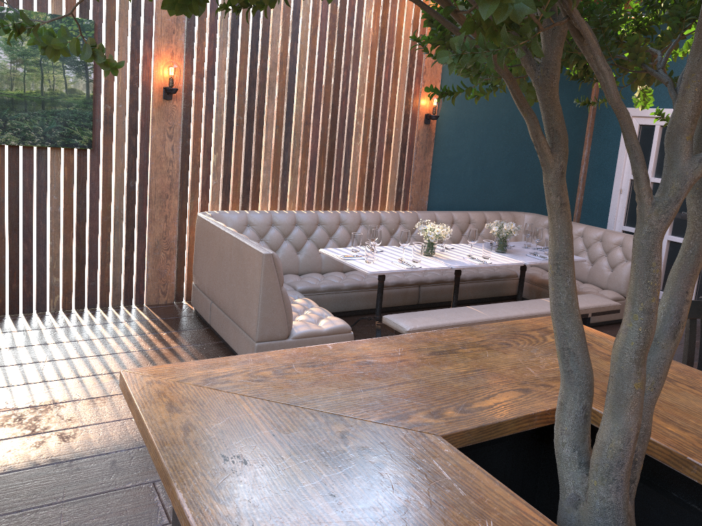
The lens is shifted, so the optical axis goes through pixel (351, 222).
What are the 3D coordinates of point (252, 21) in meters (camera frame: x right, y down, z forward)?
(-0.87, -1.78, 5.37)

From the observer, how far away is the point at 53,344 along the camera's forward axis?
432 cm

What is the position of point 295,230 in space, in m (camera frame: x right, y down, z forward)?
(-0.52, 0.08, 5.69)

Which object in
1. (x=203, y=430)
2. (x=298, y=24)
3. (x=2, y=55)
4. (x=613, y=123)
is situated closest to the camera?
(x=203, y=430)

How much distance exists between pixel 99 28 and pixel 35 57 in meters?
0.53

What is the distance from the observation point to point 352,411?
5.11 feet

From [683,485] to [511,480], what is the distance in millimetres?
647

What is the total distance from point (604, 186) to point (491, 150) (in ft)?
5.76

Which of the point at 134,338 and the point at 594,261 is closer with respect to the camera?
the point at 134,338

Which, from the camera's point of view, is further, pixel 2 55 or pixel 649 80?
pixel 2 55

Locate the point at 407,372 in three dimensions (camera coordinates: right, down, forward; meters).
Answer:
(0.17, 0.46, 1.84)

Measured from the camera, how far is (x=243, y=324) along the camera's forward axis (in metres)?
4.19

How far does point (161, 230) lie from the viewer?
5286 millimetres

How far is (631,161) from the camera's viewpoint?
111 cm

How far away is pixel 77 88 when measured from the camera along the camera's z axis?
4698mm

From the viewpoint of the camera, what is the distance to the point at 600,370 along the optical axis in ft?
6.53

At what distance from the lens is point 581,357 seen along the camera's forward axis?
4.49 feet

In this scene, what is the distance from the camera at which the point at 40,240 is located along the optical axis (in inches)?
190

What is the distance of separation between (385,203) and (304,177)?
101cm

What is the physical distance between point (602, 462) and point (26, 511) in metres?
2.39

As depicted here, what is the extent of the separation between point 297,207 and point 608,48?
173 inches

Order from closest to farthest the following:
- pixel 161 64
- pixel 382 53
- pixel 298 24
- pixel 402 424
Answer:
pixel 402 424 → pixel 161 64 → pixel 298 24 → pixel 382 53

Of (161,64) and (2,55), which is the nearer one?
(2,55)
